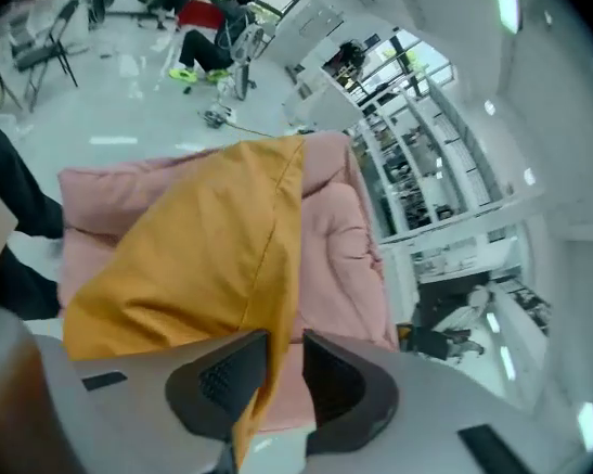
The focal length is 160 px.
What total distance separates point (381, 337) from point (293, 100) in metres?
3.19

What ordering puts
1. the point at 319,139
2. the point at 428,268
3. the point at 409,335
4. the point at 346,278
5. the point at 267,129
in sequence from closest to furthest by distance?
the point at 346,278
the point at 319,139
the point at 409,335
the point at 267,129
the point at 428,268

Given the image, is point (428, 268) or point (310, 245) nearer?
point (310, 245)

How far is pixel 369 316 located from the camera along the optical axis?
28.4 centimetres

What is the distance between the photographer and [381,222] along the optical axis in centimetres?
237.3

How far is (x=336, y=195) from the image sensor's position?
35.2 centimetres

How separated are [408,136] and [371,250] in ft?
7.63

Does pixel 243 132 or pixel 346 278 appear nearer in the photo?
pixel 346 278

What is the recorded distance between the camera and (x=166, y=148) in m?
0.90

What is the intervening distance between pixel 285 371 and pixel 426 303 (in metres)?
4.21

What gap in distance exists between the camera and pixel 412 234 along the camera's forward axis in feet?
5.82

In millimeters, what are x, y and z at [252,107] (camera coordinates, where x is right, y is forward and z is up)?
(-489, 1611, 1508)

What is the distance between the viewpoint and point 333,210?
0.34 metres

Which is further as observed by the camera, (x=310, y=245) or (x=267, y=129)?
(x=267, y=129)

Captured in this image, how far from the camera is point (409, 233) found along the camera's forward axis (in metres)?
1.79

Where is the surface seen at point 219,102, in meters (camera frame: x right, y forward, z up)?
(-0.753, 1.324, 1.389)

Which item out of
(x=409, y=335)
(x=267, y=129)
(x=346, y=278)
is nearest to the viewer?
(x=346, y=278)

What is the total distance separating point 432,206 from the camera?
5.211ft

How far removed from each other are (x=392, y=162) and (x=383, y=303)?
2502mm

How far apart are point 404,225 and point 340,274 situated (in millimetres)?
2199

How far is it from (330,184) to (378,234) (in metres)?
2.13

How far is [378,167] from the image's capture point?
1.99 meters

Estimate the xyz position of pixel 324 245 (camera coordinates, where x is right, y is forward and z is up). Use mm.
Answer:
(58, 337, -18)
